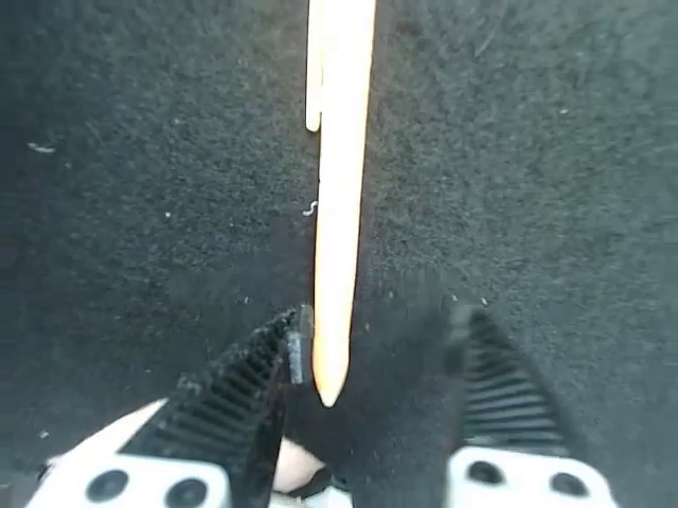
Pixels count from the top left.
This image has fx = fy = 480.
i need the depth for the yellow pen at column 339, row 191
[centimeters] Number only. 12.7
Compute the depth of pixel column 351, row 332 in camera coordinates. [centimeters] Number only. 15.8
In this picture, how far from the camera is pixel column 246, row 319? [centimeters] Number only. 15.6
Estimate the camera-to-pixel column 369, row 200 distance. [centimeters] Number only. 13.7
